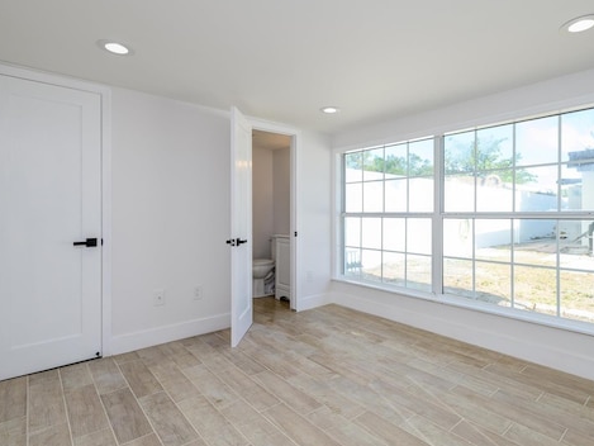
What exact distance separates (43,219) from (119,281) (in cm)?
73

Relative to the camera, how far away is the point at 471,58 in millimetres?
2193

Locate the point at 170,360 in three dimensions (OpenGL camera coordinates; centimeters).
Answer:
(-101, -112, -295)

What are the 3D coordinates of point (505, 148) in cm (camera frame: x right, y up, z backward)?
(189, 67, -287)

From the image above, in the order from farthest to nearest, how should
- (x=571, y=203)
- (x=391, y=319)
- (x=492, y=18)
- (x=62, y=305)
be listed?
(x=391, y=319) → (x=62, y=305) → (x=571, y=203) → (x=492, y=18)

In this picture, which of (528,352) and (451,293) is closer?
(528,352)

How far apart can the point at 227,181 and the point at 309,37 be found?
6.52ft

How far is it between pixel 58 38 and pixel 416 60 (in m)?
2.26

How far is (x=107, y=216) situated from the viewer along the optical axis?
3.07 meters

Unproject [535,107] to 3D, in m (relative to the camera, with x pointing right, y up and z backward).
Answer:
(1.95, 0.95, -2.56)

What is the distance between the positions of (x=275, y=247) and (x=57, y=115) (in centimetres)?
292

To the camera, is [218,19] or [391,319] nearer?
[218,19]

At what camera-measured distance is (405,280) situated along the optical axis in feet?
12.4

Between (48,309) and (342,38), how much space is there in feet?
9.56

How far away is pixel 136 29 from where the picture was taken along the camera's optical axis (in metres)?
2.09

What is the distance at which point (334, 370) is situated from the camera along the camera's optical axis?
262 centimetres

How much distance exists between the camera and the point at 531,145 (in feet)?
8.86

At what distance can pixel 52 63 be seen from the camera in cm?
265

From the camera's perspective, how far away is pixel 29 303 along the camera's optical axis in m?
2.80

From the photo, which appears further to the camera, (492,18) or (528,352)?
(528,352)

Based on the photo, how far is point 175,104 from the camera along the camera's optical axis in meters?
3.38

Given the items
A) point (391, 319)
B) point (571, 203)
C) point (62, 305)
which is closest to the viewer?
point (571, 203)

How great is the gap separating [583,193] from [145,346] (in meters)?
3.87
